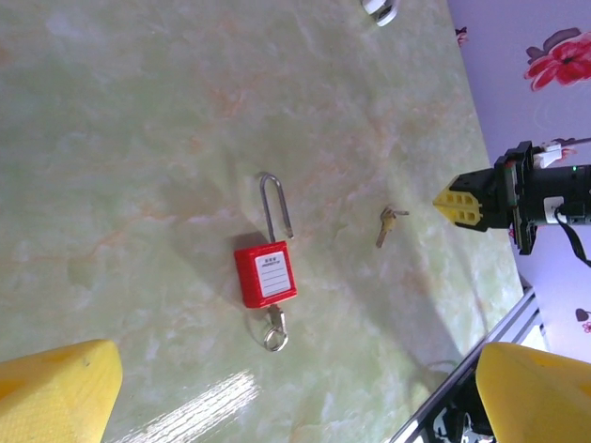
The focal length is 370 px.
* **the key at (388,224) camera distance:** 16.6 inches
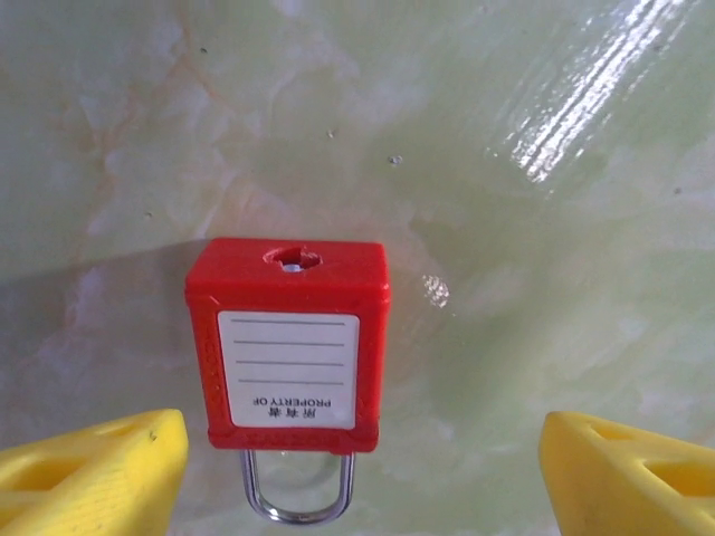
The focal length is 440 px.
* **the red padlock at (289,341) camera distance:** 3.3 inches
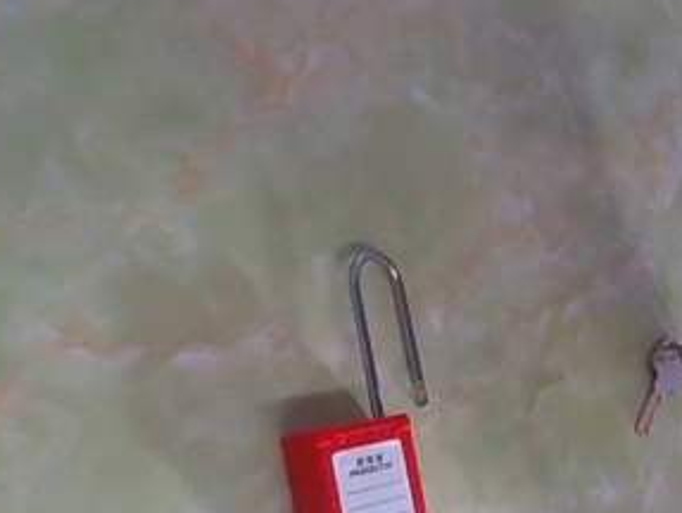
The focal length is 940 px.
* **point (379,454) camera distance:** 11.5 inches
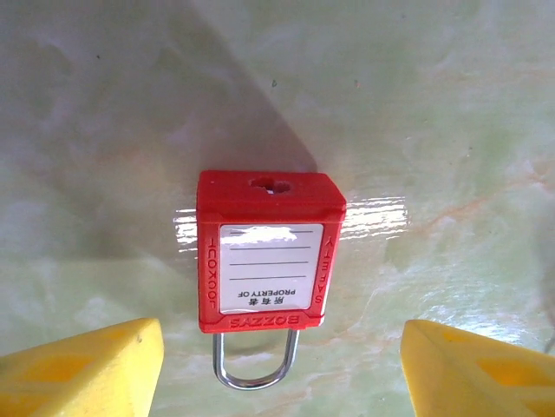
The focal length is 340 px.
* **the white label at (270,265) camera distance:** 3.6 inches
